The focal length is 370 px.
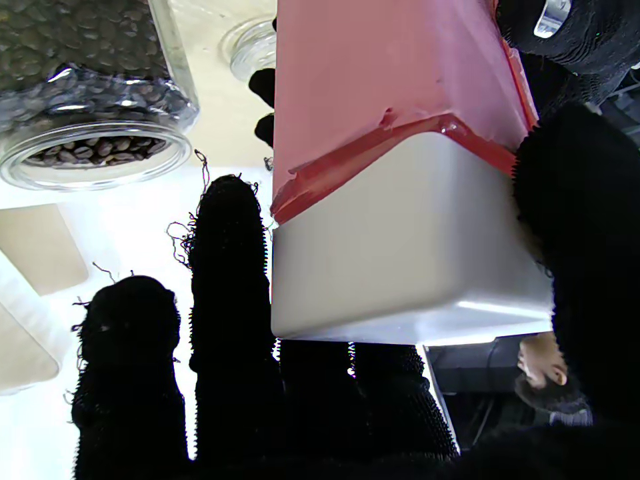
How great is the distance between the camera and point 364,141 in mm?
87

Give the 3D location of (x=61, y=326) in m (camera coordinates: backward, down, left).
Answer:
(-0.441, 0.105, 0.313)

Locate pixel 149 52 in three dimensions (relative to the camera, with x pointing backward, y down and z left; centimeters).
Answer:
(-18.2, -9.4, 8.5)

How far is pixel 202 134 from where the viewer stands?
0.56m

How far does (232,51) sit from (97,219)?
0.32m

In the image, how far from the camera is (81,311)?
1.523 ft

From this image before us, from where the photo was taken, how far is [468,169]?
0.07 metres

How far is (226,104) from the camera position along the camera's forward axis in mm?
486

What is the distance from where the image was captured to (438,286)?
0.07 m

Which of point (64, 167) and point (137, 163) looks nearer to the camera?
point (64, 167)

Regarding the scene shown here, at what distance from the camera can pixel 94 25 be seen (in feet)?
0.55

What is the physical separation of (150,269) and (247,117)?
0.28 meters

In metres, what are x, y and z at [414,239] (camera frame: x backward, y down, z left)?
(-0.071, 0.000, -0.018)

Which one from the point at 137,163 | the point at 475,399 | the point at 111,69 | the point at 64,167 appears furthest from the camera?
the point at 475,399

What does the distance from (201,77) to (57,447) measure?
436 millimetres

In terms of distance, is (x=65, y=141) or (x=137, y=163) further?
(x=137, y=163)

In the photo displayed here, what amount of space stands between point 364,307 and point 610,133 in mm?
56

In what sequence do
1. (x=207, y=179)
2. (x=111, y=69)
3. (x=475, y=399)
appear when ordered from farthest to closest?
(x=475, y=399), (x=207, y=179), (x=111, y=69)

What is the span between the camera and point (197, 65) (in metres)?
0.38

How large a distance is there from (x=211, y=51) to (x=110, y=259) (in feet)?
1.07

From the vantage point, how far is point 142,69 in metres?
0.18

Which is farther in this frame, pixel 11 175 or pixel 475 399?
pixel 475 399

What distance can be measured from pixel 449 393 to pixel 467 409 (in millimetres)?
361
